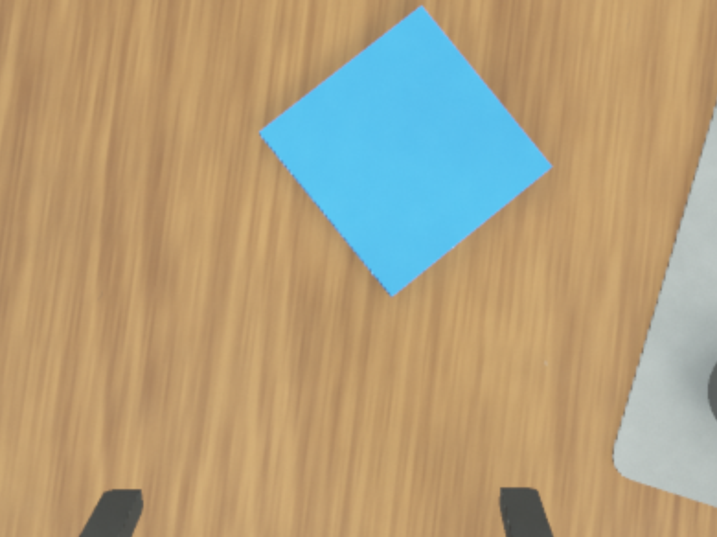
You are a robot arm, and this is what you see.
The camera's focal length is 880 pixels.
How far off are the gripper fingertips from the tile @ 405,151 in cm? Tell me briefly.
Estimated at 31.6cm.

